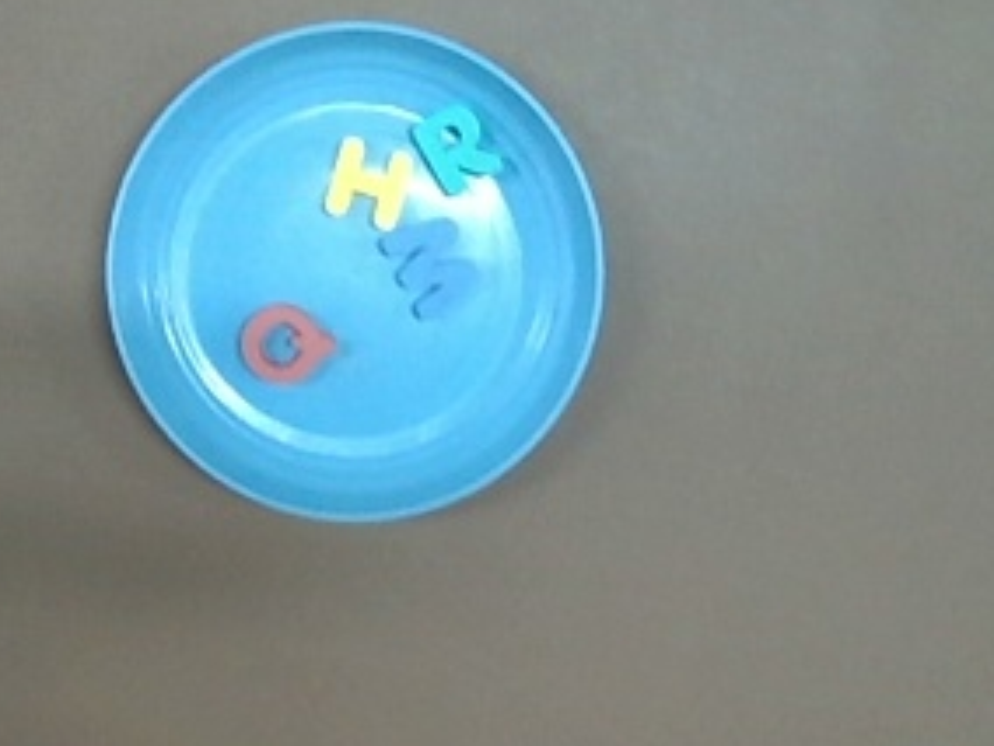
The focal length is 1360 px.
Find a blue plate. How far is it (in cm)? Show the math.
Location: (355, 229)
Endpoints: (357, 22), (357, 520)
Span in pixels = 520 − 22 = 498 px
Actual span ≈ 19.7 cm
Distance from the camera = focal length × actual span / span in pixels = 1360 × 19.7 / 498 = 53.8 cm
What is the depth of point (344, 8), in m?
0.544
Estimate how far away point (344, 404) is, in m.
0.565
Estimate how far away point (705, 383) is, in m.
0.566
